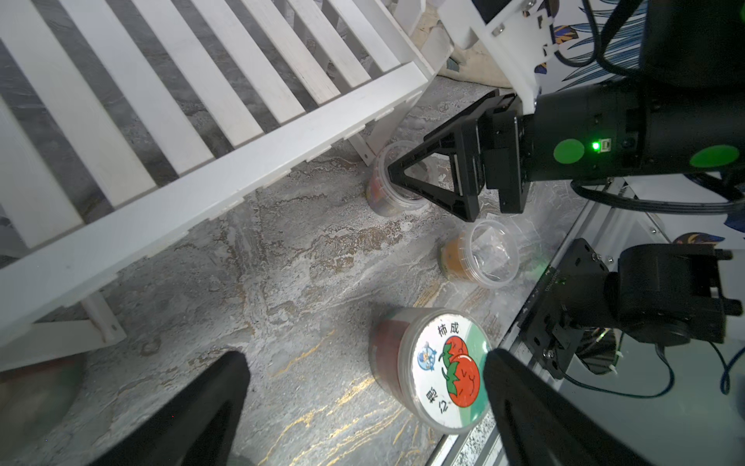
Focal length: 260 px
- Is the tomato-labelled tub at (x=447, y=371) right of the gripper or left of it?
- To line up with the tomato-labelled tub at (x=447, y=371), the gripper must shift right.
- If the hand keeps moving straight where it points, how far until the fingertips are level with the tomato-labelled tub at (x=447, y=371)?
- Measured along the approach axis, the fingertips are short of the tomato-labelled tub at (x=447, y=371) by 6.9 cm.
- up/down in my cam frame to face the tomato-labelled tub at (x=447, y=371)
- In my own camera frame, to point at the tomato-labelled tub at (x=447, y=371) I have to go down.
